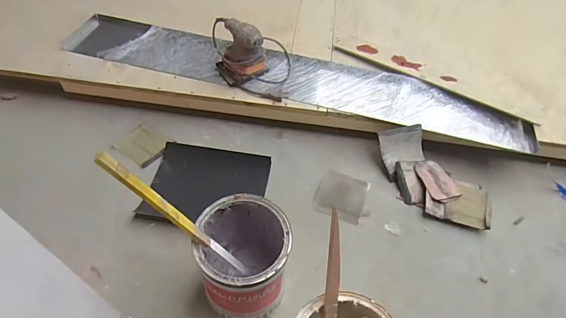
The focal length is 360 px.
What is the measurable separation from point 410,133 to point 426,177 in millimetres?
117

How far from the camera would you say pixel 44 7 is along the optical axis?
122.5 centimetres

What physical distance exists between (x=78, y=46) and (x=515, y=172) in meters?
1.230

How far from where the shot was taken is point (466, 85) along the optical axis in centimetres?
101.4

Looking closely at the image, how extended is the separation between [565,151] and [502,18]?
58.0 centimetres

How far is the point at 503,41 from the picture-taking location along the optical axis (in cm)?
118.0

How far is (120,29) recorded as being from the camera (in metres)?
1.088

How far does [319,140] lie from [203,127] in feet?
1.043

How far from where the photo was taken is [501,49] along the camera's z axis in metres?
1.152

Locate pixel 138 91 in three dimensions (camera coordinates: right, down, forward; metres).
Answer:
(-0.380, -0.177, 0.949)

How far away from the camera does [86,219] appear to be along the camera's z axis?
30.32 inches

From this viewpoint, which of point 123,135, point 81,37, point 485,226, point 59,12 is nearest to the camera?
point 485,226

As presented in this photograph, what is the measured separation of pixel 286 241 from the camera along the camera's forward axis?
1.962 feet

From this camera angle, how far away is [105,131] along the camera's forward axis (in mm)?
930

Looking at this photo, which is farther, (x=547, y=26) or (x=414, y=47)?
(x=547, y=26)

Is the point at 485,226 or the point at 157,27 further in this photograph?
the point at 157,27

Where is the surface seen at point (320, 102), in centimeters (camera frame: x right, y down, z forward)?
(9.7, -14.9, 95.9)

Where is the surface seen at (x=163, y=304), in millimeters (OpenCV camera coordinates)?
(-239, 292, 726)

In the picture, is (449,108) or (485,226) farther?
(449,108)

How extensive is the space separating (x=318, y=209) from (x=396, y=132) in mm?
280

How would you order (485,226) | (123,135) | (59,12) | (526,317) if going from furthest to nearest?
(59,12) → (123,135) → (485,226) → (526,317)

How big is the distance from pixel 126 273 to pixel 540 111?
1.059 m

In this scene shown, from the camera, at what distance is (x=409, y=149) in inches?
36.38
